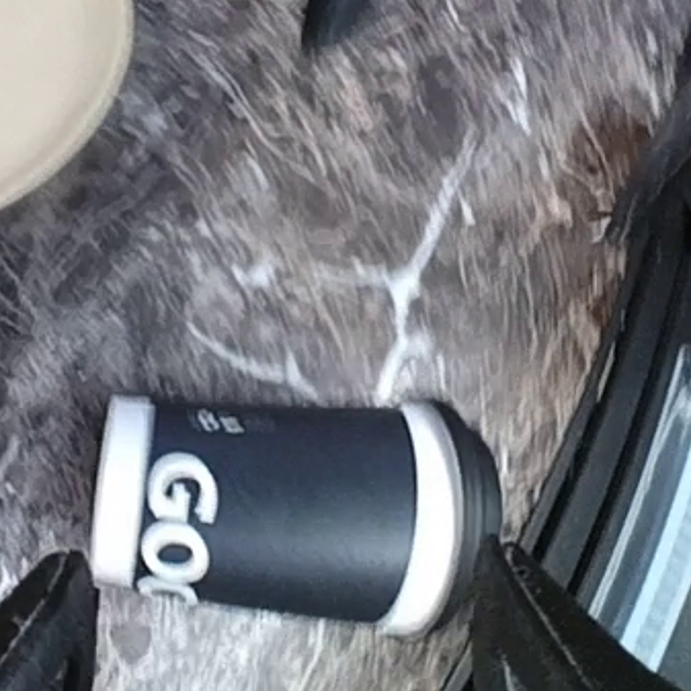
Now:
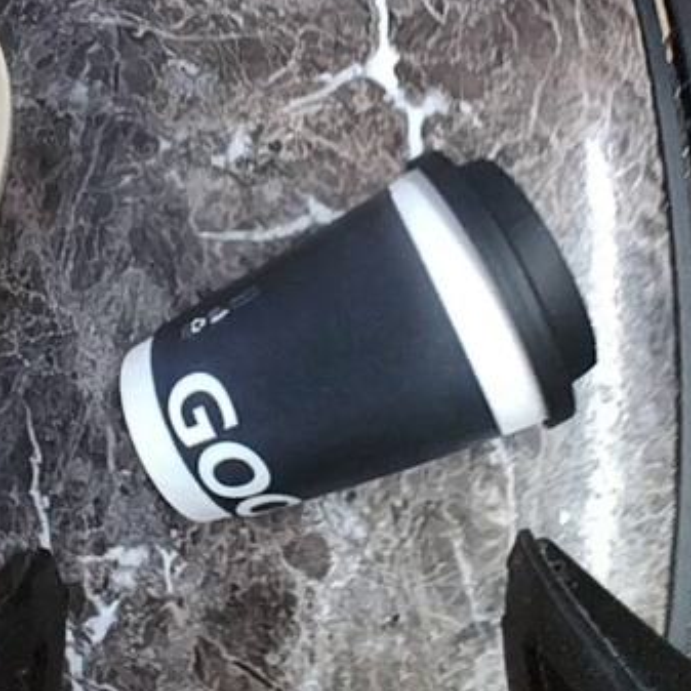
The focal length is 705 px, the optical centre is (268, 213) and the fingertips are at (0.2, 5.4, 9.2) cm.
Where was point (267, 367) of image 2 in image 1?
[260, 492]
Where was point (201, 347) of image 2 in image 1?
[210, 444]
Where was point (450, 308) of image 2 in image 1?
[417, 528]
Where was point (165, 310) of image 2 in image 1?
[124, 374]
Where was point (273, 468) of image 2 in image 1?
[211, 571]
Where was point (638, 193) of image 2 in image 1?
[515, 506]
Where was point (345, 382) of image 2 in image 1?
[315, 538]
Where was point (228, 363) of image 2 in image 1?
[229, 471]
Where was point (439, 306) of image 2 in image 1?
[412, 523]
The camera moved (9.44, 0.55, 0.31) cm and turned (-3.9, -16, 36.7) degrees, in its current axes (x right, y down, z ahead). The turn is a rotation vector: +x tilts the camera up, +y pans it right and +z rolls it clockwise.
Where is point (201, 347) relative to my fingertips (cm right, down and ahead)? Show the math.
Same point in image 1: (210, 444)
Lens distortion: small
Without the rotation = (210, 444) rotated by (3.9, 16, -36.7) degrees = (535, 330)
Shift in x = 535 - 201 = 334 px
Pixels from centre = 535 - 268 = 267 px
Depth = (focal length * move right - pixels from centre * move ahead) / shift = (705 * 9.44 - 267 * 0.31) / 334 = (6655.2 - 82.77) / 334 = 6572.43 / 334 = 19.7 cm
Right of the camera = (x - centre x) * depth / focal length = (201 - 268) * 19.7 / 705 = -1.9 cm
Down from the camera = (y - centre y) * depth / focal length = (347 - 213) * 19.7 / 705 = 3.7 cm
Offset = (right, down, depth) - fingertips = (-1.9, 3.7, 19.7) - (0.2, 5.4, 9.2) = (-2.1, -1.7, 10.5) cm
Is that point where the fingertips would close? no
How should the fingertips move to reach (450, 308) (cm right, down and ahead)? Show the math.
Same point in image 1: (417, 528)
Lens distortion: too large to triangulate
Estimated depth: about 15.8 cm
Right of the camera = (x - centre x) * depth / focal length = (450 - 268) * 15.8 / 705 = 4.1 cm
Down from the camera = (y - centre y) * depth / focal length = (308 - 213) * 15.8 / 705 = 2.1 cm
Offset = (right, down, depth) - fingertips = (4.1, 2.1, 15.8) - (0.2, 5.4, 9.2) = (3.9, -3.3, 6.6) cm
Is that point where the fingertips would close? no
